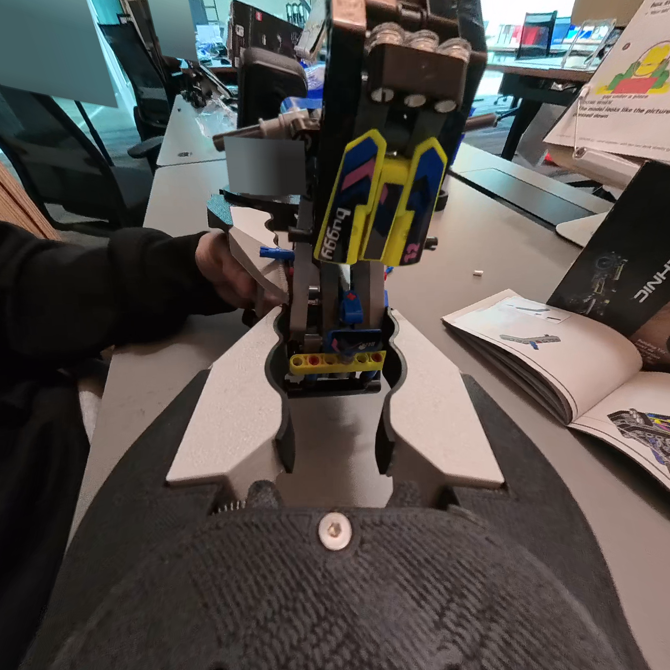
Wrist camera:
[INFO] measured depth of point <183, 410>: 77 mm
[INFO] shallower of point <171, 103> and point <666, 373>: point <666, 373>
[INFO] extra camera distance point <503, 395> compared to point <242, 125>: 34 mm
